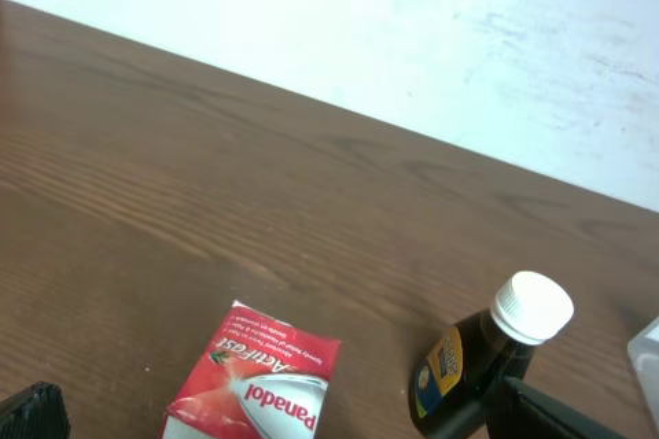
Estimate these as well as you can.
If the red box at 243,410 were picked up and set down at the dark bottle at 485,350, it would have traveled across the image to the right.
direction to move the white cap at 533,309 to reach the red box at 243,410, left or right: left
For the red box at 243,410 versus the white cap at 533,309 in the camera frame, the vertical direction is down.
